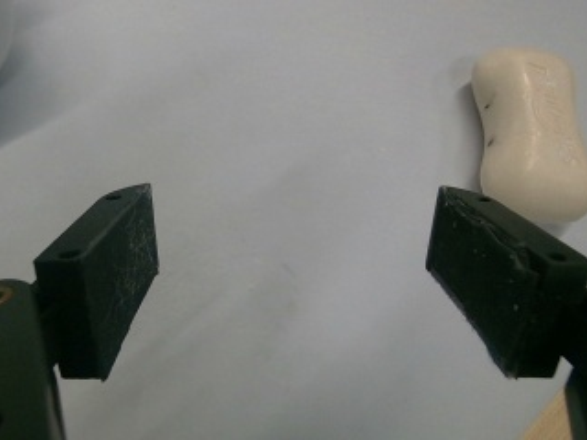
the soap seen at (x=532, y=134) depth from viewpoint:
19 centimetres
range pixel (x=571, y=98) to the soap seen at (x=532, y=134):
4 centimetres
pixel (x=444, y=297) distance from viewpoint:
18 centimetres
